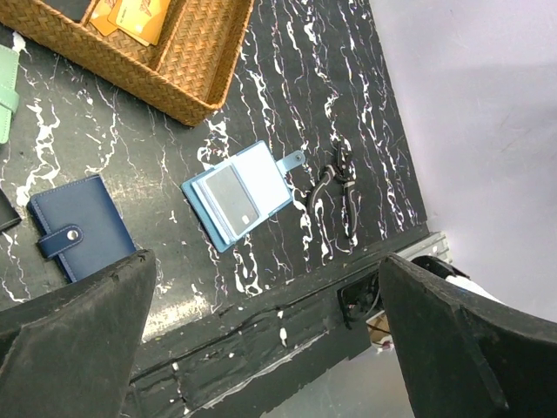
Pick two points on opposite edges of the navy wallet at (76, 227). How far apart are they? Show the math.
Real span ≈ 8.2 cm
Opposite edges: (39, 246), (115, 208)
Span in pixels = √((115 − 39)² + (246 − 208)²) = 85 px
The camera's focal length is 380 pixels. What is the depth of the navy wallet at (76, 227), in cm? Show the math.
Distance = focal length × real span ÷ span in pixels = 380 × 8.2 ÷ 85 = 36.7 cm
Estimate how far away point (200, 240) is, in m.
0.488
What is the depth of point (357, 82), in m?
0.767
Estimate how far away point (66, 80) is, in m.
0.415
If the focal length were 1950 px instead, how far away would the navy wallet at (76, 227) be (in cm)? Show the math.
Distance = focal length × real span ÷ span in pixels = 1950 × 8.2 ÷ 85 = 188.1 cm
